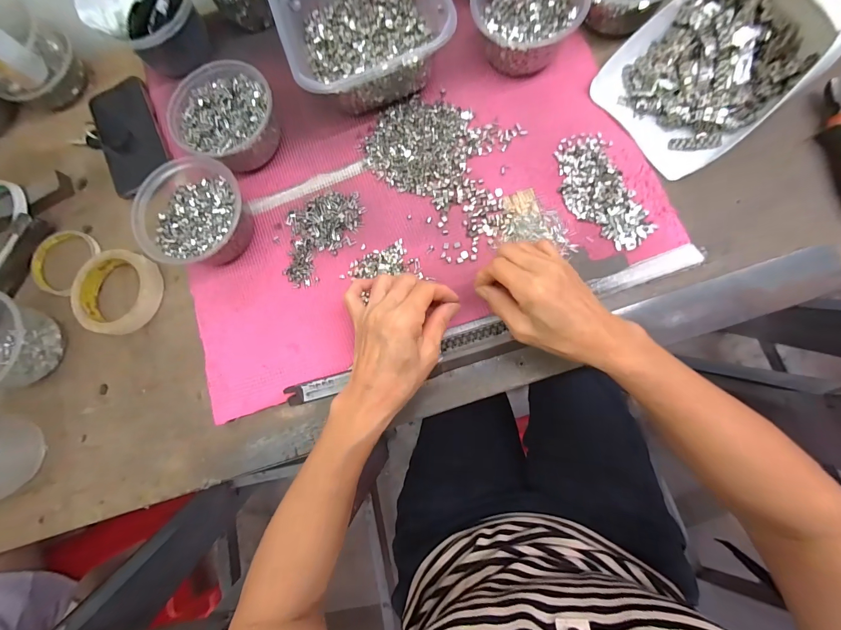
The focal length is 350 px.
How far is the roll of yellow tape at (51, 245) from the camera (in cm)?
44.1
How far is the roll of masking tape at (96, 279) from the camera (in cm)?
41.8
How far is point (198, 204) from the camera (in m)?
0.363
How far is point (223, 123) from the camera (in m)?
0.379
